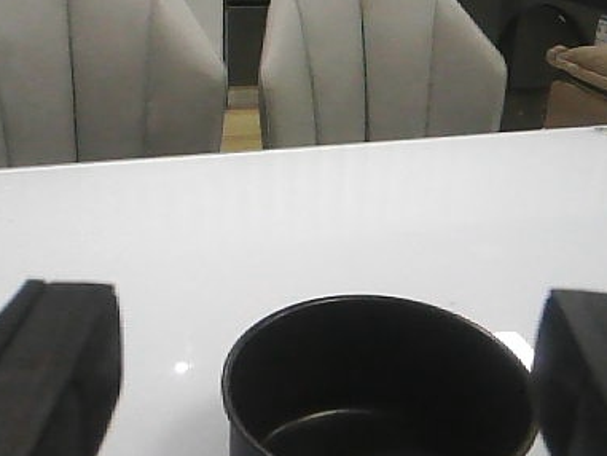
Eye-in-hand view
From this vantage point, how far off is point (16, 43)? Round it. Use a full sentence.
In this image, the depth of point (16, 43) is roughly 125cm.
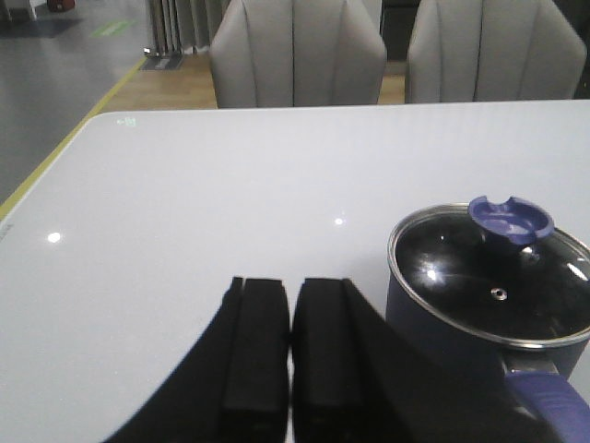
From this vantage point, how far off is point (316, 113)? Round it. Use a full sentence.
In this image, the depth of point (316, 113) is roughly 86cm.
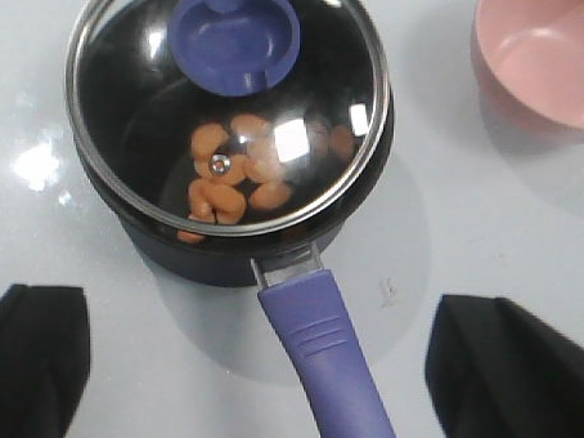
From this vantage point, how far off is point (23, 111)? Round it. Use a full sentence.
In this image, the depth of point (23, 111) is roughly 42cm.
